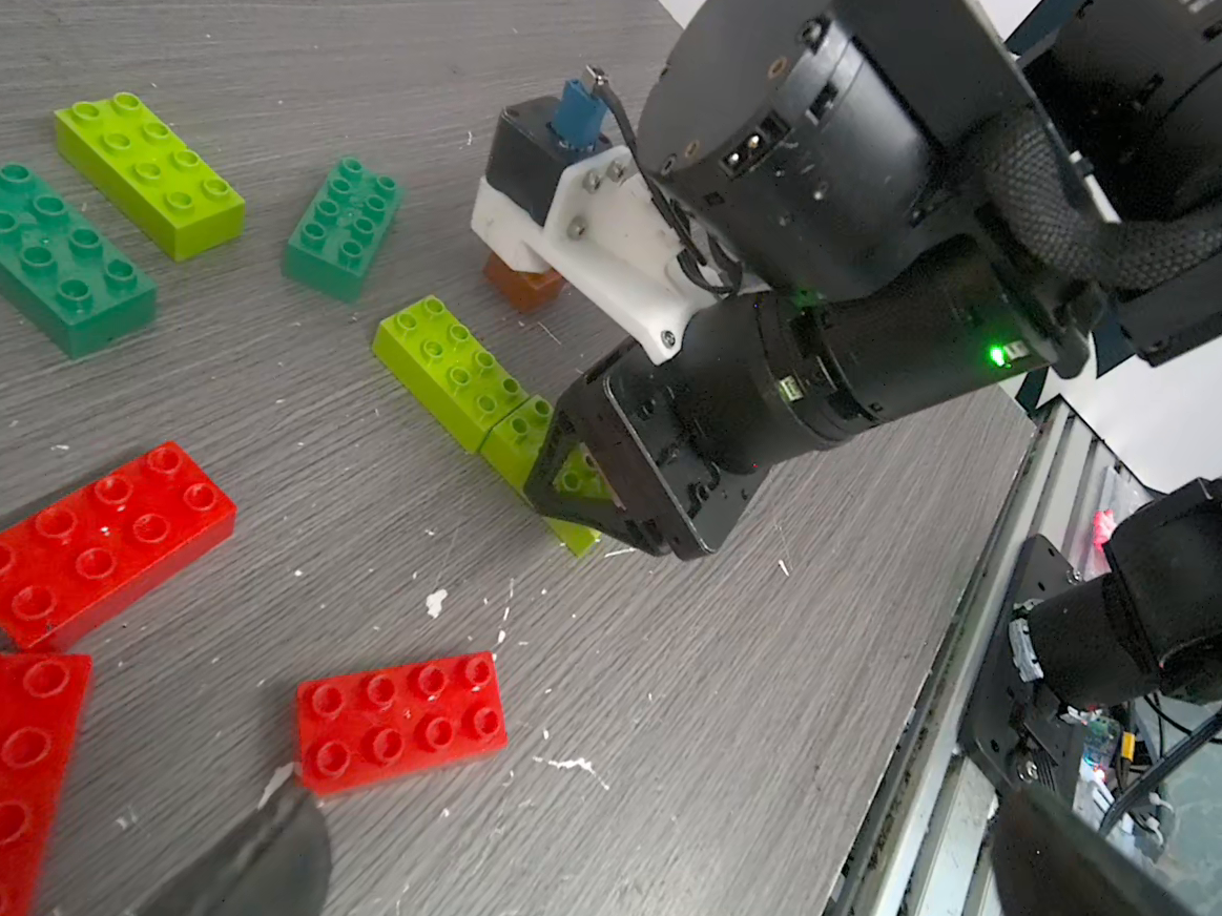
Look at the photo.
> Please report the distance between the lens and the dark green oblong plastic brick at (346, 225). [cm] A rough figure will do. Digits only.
32
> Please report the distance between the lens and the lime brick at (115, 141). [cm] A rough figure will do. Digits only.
28
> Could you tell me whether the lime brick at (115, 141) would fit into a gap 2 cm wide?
No.
